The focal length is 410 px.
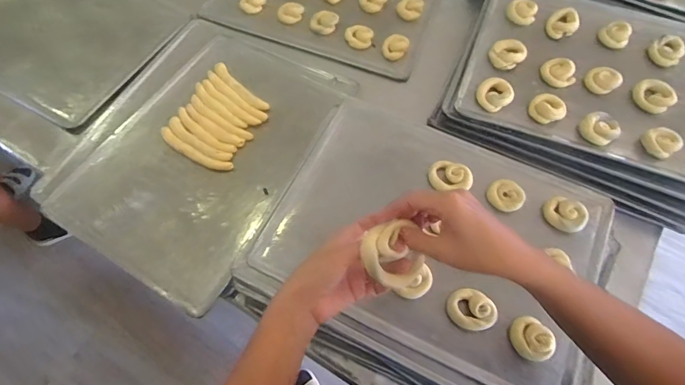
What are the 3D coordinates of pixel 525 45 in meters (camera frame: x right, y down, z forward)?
(0.324, -0.260, 0.733)

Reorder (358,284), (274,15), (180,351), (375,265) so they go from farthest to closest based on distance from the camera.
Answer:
(180,351) → (274,15) → (358,284) → (375,265)

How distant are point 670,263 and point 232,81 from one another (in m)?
1.640

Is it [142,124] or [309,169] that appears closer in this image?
[309,169]

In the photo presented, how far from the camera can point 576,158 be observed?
66.8 centimetres

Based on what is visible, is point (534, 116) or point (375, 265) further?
point (534, 116)

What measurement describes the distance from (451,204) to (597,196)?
1.257 feet

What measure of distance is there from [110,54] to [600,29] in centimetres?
91.7

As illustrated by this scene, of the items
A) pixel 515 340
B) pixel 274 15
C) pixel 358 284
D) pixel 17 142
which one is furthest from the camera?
pixel 274 15

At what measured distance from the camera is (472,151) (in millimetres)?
678

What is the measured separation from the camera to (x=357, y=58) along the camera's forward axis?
0.813 meters

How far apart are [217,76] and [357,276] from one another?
1.659 feet

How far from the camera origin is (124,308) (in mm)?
1363

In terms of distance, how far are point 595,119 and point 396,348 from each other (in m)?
0.469

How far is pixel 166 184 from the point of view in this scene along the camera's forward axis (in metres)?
0.686

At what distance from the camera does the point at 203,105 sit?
2.438 feet

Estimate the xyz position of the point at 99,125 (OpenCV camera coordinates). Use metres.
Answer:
(-0.427, -0.118, 0.728)

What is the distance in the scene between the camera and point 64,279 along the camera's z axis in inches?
55.97

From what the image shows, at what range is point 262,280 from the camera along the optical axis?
57.4 cm

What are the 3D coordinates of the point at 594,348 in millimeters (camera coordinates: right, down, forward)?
(238, 147, 391)

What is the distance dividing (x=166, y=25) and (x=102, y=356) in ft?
3.722

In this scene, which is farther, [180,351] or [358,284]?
[180,351]

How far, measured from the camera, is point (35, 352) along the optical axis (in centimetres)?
144.9
